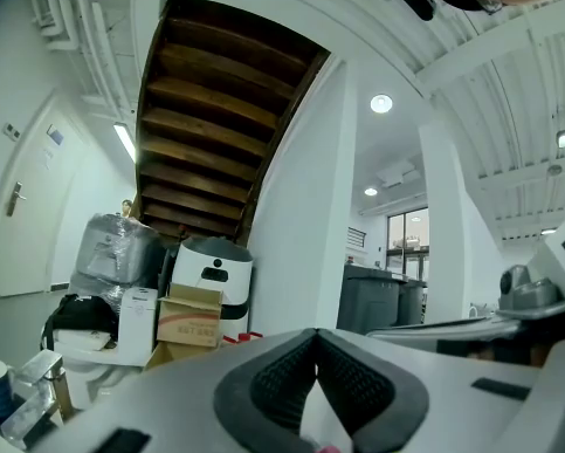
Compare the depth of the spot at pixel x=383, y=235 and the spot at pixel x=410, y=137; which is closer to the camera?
spot at pixel x=410, y=137
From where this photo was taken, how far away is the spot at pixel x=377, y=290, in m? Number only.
0.80
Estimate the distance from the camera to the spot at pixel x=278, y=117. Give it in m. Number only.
1.46
